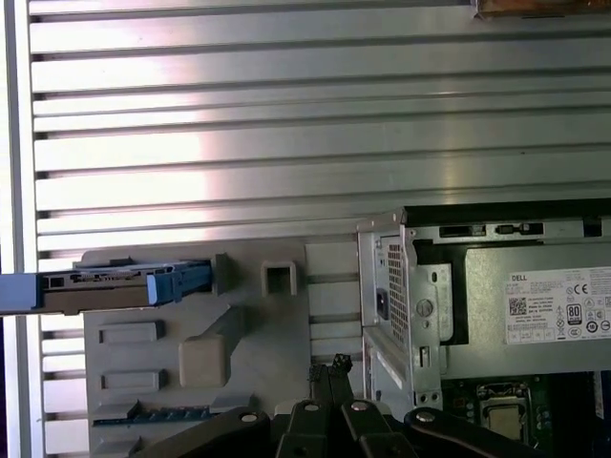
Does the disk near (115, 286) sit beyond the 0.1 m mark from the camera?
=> yep
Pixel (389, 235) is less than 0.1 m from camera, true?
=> nope
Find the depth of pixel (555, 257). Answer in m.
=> ~0.221 m
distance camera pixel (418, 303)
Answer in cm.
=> ~20.6 cm
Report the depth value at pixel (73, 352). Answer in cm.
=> ~36.8 cm
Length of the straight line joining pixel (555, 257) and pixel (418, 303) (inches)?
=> ~3.6 in
